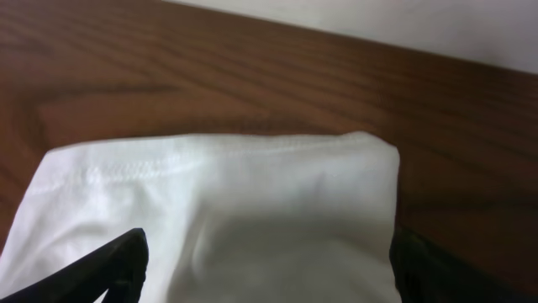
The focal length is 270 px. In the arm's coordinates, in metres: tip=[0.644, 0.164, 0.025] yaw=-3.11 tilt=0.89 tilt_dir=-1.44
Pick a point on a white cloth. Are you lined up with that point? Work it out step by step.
White cloth: pixel (262, 210)
Going straight down, the gripper lands at: (274, 258)
Error right in the image: about -0.005 m
Error up in the image: about 0.021 m
Image right, in the arm's axes = (cos(yaw), sin(yaw)) = (cos(-3.11), sin(-3.11)) = (-1.000, -0.032)
Image up, in the arm's axes = (-sin(yaw), cos(yaw)) = (0.032, -1.000)
Move = error right * image right + error up * image up = -0.005 * (-1.000, -0.032) + 0.021 * (0.032, -1.000) = (0.006, -0.021) m
Goal = tip + move = (0.644, 0.164) + (0.006, -0.021) = (0.650, 0.143) m
Distance to move = sqrt(0.006^2 + (-0.021)^2) = 0.022 m
Lined up (within 0.02 m)? 0.022 >= 0.02, so no
